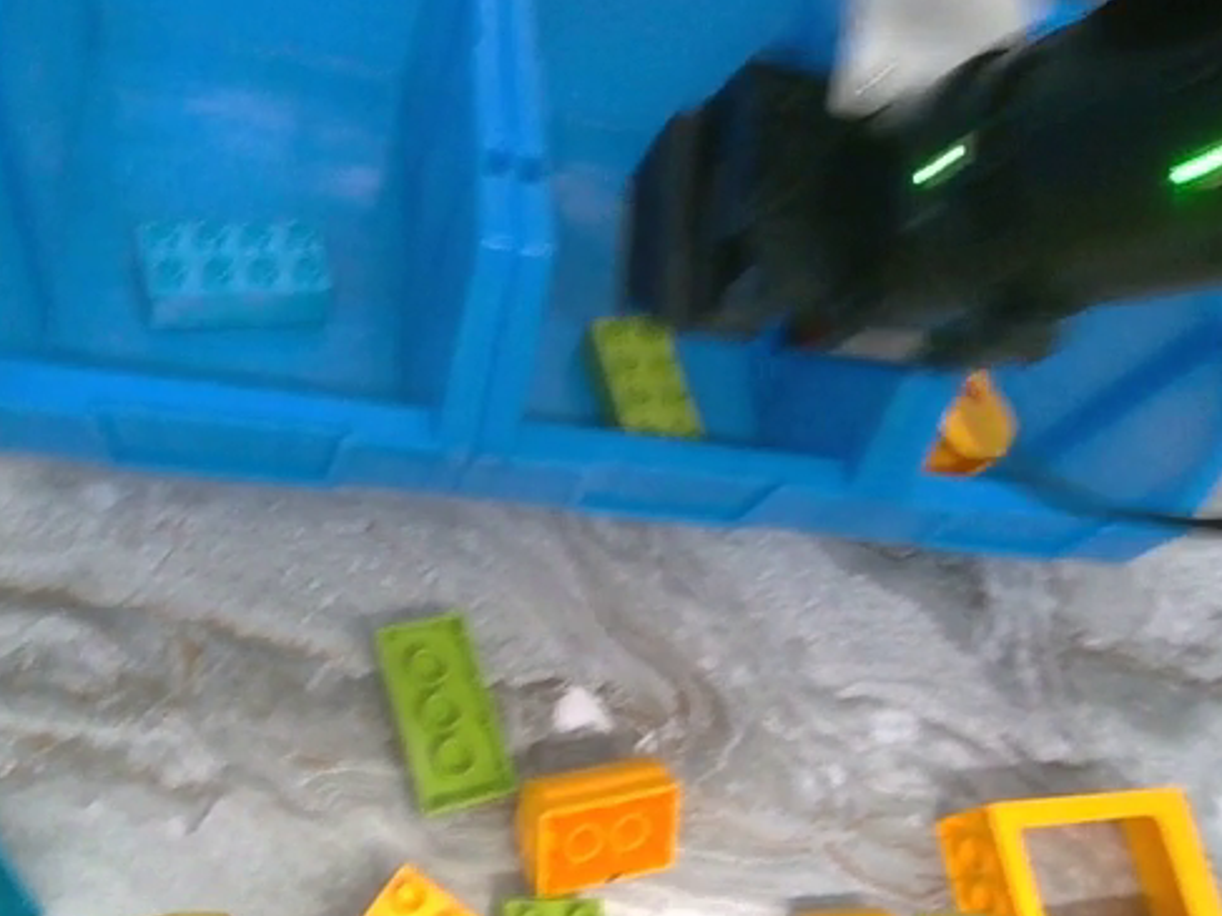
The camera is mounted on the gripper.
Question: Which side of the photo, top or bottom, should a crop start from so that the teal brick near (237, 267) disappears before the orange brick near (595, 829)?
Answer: top

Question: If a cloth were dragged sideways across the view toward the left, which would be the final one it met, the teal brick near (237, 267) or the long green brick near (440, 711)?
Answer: the teal brick

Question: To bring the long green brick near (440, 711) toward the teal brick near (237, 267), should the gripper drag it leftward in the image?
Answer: yes

